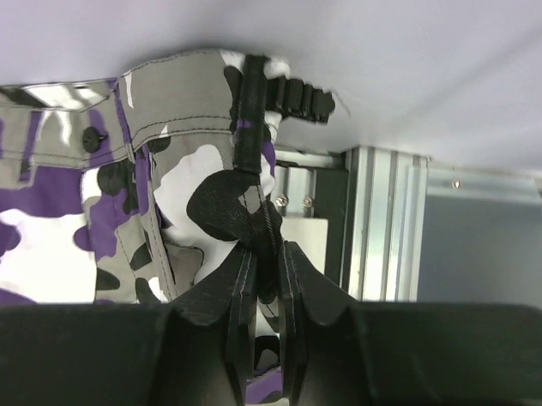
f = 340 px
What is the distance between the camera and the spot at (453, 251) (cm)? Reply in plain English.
The picture puts the spot at (453, 251) at a depth of 40.2cm.

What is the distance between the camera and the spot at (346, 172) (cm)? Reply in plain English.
The picture puts the spot at (346, 172) at a depth of 37.0cm.

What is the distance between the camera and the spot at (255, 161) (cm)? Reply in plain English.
The picture puts the spot at (255, 161) at a depth of 13.1cm.

